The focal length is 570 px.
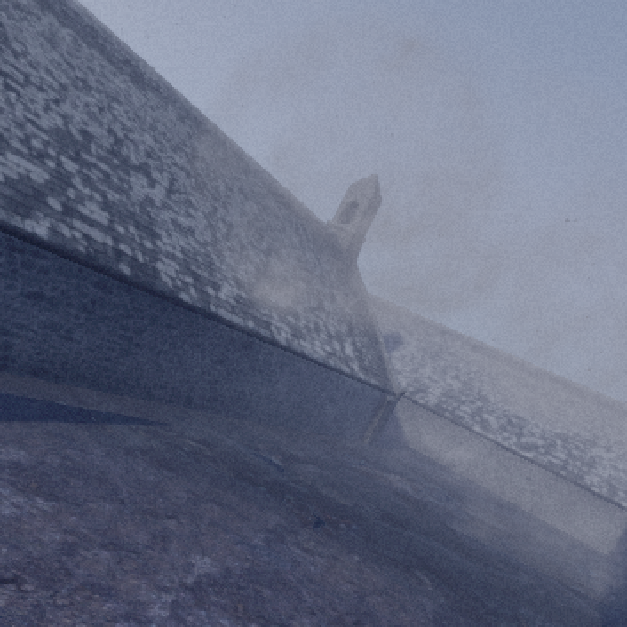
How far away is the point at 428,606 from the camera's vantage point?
395 inches

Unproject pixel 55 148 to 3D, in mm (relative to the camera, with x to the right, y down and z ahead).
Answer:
(-5693, -3640, 14017)

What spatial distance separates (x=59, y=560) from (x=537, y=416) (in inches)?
1349

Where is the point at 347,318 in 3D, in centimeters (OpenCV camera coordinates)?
(170, 34, 2689)

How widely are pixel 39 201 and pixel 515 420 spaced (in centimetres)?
3087

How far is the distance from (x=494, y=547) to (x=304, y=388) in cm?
905

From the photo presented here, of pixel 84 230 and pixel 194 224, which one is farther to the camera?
pixel 194 224

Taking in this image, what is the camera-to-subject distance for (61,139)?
14.4 metres

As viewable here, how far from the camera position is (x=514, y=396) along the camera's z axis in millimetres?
37383

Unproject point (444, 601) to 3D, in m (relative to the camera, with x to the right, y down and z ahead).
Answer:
(2.62, 5.76, 10.67)

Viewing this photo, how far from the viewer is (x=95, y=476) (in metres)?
9.38

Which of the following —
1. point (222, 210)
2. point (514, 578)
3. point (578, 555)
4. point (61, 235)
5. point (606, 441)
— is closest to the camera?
point (61, 235)

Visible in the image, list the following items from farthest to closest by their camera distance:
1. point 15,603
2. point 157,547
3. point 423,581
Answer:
1. point 423,581
2. point 157,547
3. point 15,603

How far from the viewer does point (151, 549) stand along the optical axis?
777cm

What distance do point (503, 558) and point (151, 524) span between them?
12520mm

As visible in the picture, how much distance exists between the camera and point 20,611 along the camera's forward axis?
217 inches

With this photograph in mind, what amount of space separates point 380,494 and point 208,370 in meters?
6.68

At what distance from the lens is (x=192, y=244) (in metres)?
17.3

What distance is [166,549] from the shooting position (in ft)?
26.0

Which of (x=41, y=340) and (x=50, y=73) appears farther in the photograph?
(x=50, y=73)

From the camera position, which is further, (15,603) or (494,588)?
(494,588)

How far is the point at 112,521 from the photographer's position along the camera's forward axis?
812cm

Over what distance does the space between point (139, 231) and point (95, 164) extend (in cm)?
184
